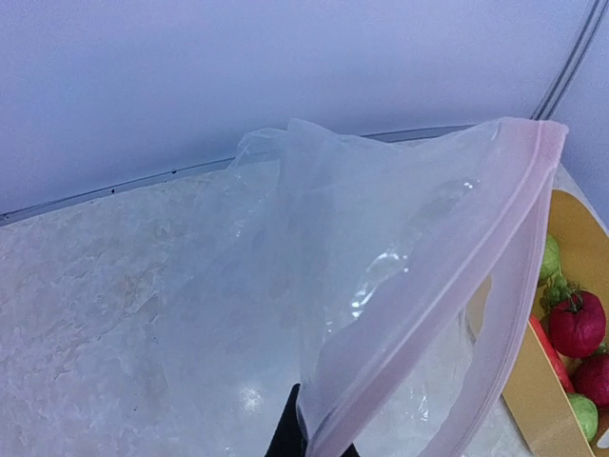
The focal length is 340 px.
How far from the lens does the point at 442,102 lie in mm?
542

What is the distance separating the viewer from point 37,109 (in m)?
0.33

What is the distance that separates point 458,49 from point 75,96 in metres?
0.56

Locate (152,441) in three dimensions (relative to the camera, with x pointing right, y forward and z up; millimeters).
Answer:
(-157, 274, -218)

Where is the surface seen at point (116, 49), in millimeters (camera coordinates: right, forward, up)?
(-222, 313, 212)

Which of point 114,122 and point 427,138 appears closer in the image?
point 114,122

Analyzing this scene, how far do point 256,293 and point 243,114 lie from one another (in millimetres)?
253

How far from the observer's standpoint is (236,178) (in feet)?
1.54

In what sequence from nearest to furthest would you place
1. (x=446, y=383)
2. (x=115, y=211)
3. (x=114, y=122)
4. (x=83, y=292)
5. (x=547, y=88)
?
1. (x=446, y=383)
2. (x=83, y=292)
3. (x=114, y=122)
4. (x=115, y=211)
5. (x=547, y=88)

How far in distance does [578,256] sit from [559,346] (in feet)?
0.48

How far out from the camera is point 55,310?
340 millimetres

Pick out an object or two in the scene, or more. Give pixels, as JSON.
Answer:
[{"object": "clear film", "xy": [381, 286]}, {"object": "pinkish zipper", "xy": [533, 269]}]

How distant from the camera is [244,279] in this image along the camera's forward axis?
1.265 ft

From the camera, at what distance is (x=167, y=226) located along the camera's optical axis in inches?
16.56

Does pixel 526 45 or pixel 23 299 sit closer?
pixel 23 299

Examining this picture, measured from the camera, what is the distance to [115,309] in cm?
35.1

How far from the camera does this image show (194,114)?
432mm

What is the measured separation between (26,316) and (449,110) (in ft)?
2.50
